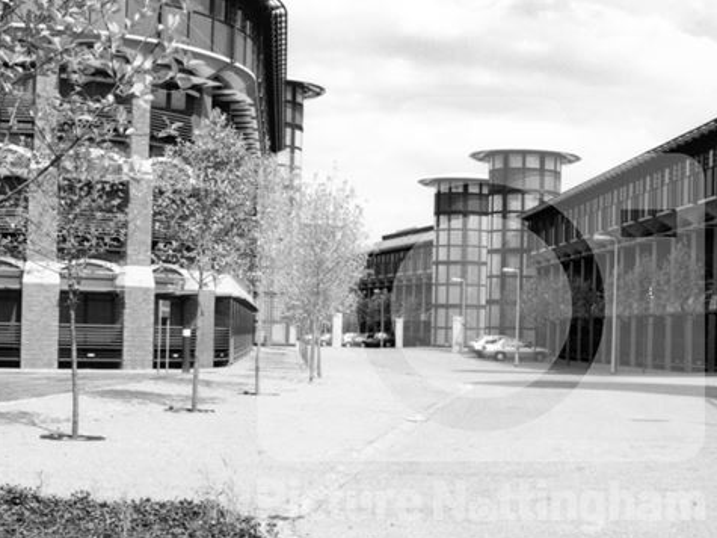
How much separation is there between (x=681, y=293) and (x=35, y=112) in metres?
49.1

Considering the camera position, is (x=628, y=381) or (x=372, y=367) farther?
(x=372, y=367)

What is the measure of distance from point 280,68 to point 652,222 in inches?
920

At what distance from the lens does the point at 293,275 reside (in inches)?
1496

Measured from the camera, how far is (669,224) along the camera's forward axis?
5790 centimetres

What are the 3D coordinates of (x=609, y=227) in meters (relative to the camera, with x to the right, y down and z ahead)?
(15.01, -2.50, 67.49)

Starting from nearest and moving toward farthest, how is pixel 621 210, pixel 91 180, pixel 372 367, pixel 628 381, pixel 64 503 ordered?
pixel 64 503 < pixel 91 180 < pixel 628 381 < pixel 372 367 < pixel 621 210

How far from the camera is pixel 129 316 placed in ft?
131

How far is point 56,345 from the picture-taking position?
3958 cm

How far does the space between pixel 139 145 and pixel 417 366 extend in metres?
20.9

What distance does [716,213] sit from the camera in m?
52.5

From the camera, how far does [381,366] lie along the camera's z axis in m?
51.2

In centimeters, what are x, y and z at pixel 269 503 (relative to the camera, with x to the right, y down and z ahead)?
(-84, 225, 1103)

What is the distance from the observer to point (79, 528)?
8.87 meters

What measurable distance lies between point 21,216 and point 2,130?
1155cm

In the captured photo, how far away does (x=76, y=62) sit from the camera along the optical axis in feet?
20.2

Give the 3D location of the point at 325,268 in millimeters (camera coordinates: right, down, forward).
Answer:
(-1020, -11, 36761)

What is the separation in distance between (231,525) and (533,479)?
5.01 m

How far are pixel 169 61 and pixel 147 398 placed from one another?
2091 cm

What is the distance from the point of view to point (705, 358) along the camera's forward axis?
51810 mm

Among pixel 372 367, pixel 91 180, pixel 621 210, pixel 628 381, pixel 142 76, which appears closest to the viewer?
pixel 142 76

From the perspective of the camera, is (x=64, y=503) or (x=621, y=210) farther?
(x=621, y=210)

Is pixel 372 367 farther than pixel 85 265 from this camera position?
Yes
